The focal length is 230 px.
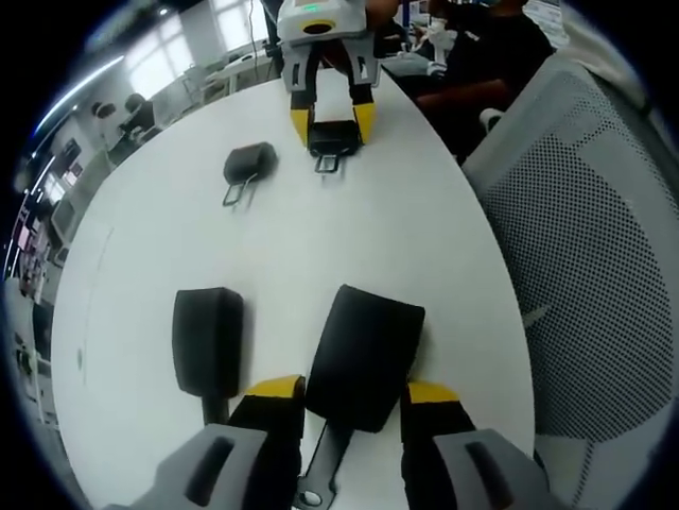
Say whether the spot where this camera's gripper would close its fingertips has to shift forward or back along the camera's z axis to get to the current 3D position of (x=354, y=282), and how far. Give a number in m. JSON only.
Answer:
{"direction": "forward", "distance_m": 0.038}

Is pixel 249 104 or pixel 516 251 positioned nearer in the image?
pixel 516 251

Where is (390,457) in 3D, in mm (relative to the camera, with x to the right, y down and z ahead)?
(26, 115, 102)

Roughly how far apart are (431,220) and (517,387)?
14.8cm

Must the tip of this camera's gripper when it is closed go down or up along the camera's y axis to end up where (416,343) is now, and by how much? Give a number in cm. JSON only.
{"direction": "up", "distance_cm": 2.0}

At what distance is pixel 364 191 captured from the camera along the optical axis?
0.621 ft

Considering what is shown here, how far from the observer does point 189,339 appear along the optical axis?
0.370ft

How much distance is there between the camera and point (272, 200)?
19.3 cm

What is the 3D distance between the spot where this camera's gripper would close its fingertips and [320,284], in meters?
0.07

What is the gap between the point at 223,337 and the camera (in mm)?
121

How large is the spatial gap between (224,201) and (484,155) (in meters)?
0.27

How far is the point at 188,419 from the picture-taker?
0.374 feet

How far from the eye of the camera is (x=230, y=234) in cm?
18.0

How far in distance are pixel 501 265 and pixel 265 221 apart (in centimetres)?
20.0

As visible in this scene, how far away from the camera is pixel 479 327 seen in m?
0.13

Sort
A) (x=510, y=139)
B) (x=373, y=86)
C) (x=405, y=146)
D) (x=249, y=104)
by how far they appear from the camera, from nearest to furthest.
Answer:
(x=510, y=139) < (x=373, y=86) < (x=405, y=146) < (x=249, y=104)

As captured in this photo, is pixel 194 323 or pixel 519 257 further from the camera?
pixel 519 257

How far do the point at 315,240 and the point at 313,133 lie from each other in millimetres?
130

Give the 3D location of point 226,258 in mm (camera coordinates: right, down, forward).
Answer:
(-102, -10, 170)

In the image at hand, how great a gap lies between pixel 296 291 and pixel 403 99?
1.125 feet

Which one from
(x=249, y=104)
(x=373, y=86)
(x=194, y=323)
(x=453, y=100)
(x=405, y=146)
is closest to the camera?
(x=194, y=323)

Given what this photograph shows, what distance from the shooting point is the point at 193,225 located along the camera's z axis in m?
0.19

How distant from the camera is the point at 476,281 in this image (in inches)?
5.83

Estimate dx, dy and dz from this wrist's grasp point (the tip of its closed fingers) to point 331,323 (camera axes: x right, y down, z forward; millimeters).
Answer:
(-12, -31, 1)

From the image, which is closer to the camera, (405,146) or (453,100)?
(405,146)

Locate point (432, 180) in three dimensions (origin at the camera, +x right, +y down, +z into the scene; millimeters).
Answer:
(80, -87, 192)

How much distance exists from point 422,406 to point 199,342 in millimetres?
129
